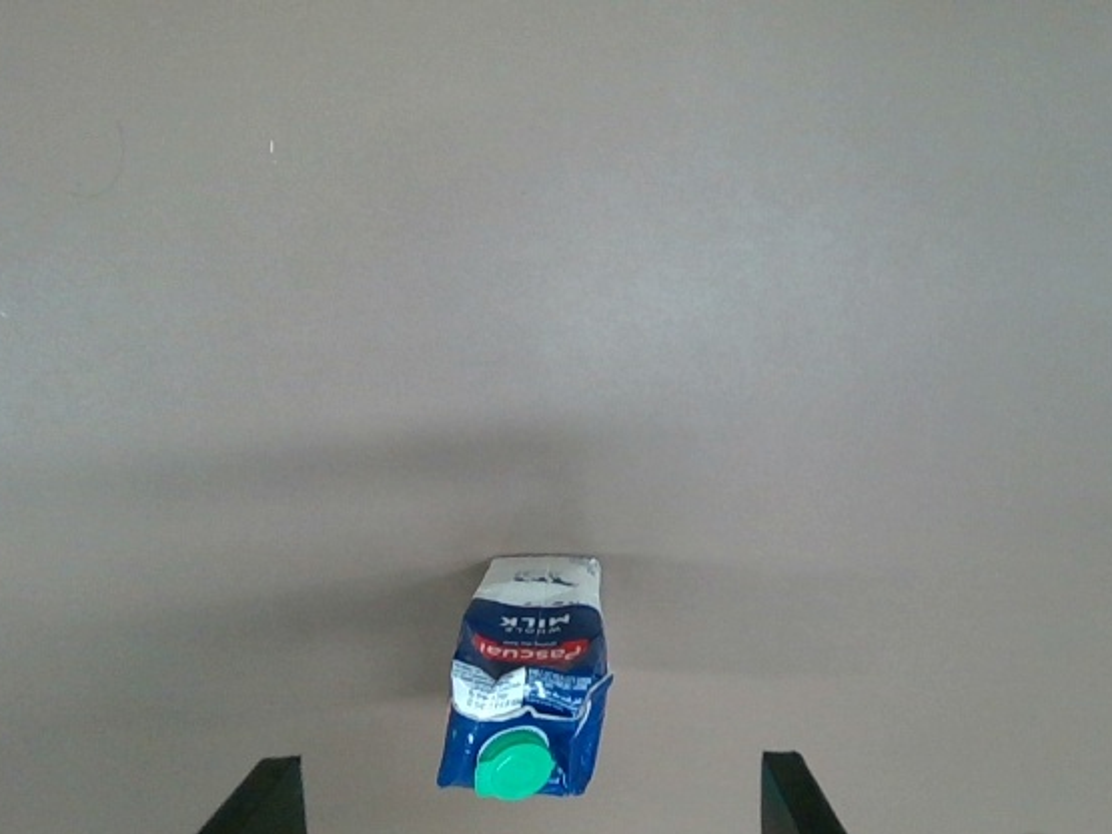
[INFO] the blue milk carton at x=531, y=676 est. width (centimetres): 8
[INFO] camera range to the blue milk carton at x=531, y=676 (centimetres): 35
